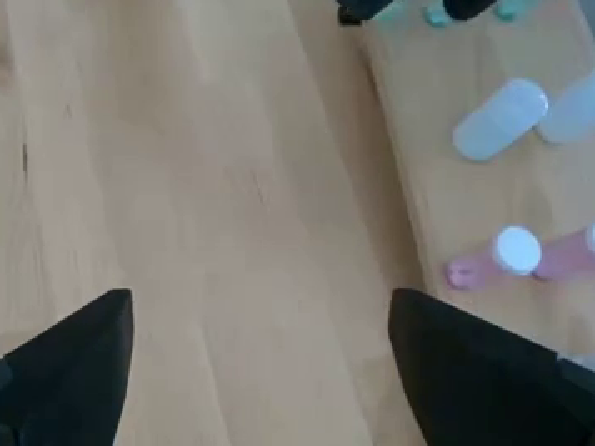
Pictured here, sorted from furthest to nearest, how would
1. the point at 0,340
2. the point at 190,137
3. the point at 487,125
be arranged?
the point at 190,137 → the point at 487,125 → the point at 0,340

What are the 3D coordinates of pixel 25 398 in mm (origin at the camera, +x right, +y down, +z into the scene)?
(-32, 21, 60)

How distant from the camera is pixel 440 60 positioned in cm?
43.8

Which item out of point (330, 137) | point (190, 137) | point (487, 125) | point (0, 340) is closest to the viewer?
point (0, 340)

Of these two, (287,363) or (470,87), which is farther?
(470,87)

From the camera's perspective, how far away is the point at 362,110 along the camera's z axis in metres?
0.46

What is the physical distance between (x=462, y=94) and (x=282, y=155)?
14.3 centimetres

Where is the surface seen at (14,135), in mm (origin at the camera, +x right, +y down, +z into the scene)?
(-210, -65, 377)

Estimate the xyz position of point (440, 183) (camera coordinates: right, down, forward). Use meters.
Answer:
(0.099, -0.028, 0.401)

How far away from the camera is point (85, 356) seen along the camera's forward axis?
7.3cm

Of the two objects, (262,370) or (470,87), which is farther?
(470,87)

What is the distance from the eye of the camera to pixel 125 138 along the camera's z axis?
0.40 metres

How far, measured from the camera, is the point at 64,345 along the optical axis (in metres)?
0.07

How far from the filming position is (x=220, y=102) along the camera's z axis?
43.1 cm

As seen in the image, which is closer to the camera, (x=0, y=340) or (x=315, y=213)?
(x=0, y=340)

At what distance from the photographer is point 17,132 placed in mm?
379

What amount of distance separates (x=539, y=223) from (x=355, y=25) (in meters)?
0.23

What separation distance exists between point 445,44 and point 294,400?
295 mm

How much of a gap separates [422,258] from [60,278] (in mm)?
248

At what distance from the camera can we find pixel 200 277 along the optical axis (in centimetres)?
38.0

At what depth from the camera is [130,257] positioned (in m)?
0.37

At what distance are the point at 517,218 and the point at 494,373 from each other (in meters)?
0.35

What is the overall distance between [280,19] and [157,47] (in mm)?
112
